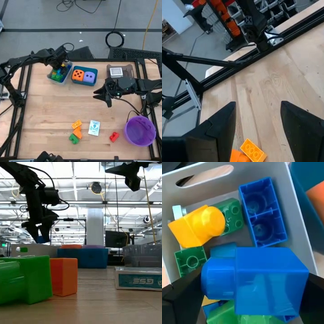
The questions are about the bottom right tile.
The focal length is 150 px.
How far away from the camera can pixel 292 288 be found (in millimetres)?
79

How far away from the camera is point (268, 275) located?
77 mm

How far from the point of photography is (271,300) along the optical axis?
8.1 cm

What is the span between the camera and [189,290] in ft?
0.235

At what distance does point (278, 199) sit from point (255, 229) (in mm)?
39

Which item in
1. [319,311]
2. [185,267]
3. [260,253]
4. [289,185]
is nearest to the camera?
[319,311]

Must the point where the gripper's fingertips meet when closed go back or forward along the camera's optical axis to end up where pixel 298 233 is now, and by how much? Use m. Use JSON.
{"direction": "forward", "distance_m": 0.026}

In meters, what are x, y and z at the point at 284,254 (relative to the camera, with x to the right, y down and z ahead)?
(0.025, 0.007, 0.093)

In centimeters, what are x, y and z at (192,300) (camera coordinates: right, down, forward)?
(-2.7, 3.1, 7.6)

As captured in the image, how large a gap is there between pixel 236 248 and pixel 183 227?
0.064m

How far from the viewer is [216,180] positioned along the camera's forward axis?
0.148m

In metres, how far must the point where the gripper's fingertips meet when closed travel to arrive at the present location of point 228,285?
0.029

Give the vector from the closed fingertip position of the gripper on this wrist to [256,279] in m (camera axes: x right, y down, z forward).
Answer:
(0.006, -0.001, -0.032)

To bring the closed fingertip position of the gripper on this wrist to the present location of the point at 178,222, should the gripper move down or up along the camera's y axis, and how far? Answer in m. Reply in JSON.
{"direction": "up", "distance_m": 0.040}

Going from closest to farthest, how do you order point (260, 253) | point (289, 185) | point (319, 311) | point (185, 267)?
point (319, 311)
point (260, 253)
point (289, 185)
point (185, 267)

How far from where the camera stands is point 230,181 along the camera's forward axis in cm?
16.1

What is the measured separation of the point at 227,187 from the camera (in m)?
0.171

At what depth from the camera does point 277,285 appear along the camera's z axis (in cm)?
7.9

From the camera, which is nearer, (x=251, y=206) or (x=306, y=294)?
(x=306, y=294)

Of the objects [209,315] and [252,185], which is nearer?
[252,185]

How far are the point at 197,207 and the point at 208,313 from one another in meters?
0.133

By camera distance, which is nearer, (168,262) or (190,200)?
(168,262)

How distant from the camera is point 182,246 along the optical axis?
15.3cm

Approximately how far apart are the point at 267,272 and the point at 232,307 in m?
0.092

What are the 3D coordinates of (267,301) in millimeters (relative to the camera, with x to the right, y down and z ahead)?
(13, 32, 81)

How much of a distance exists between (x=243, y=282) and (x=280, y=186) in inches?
3.93

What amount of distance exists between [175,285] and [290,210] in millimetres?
114
